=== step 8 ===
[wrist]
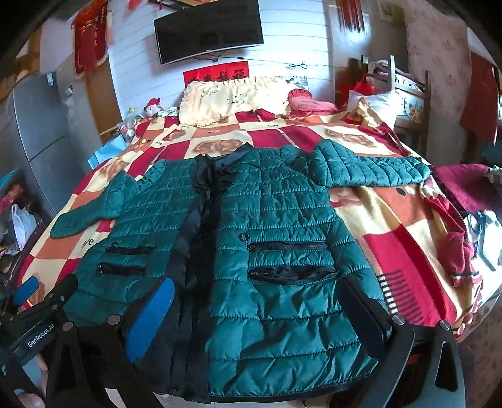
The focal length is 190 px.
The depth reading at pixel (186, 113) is 1058 millimetres.
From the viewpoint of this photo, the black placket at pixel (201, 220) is 326 millimetres away.
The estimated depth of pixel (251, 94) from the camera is 1103 millimetres.
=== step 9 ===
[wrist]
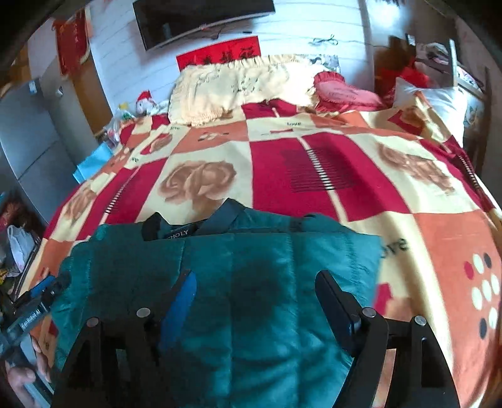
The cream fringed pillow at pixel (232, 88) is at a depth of 779 millimetres.
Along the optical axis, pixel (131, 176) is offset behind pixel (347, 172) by 189 millimetres.
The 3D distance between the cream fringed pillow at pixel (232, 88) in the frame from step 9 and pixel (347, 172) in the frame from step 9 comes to 773 millimetres.
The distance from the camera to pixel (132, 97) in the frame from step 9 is 942 millimetres.
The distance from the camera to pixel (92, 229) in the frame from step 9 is 377 millimetres.
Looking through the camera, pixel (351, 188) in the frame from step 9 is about 302 millimetres away.
